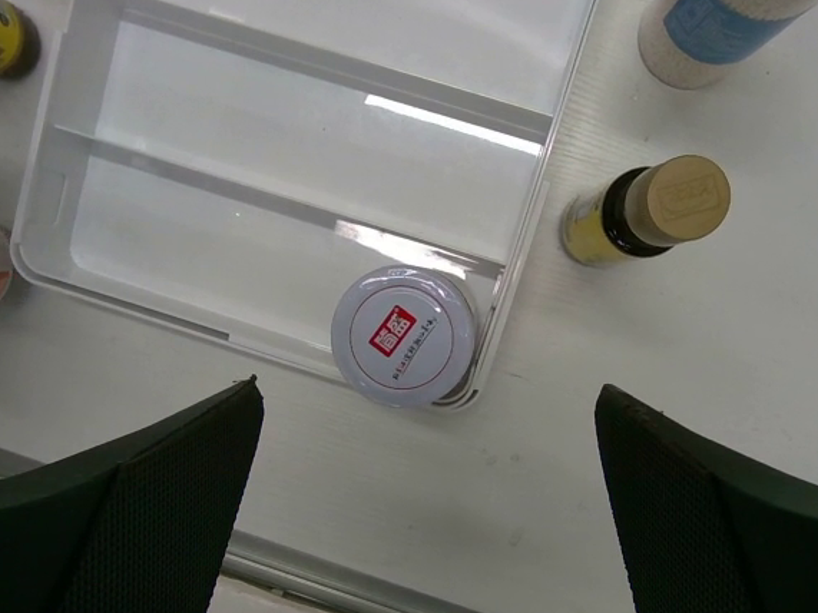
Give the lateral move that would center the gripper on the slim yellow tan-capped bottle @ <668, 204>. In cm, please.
7.7 cm right.
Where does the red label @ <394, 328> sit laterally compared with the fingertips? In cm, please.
1.7 cm left.
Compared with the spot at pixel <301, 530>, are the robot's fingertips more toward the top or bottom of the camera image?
Top.
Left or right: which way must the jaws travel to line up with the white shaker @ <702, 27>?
Right.
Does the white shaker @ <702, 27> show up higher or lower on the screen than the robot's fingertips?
Higher.
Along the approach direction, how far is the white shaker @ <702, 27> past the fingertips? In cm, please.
18.7 cm.
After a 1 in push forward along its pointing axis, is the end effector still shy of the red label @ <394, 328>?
Yes.
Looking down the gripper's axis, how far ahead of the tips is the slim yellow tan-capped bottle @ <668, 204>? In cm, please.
6.7 cm.
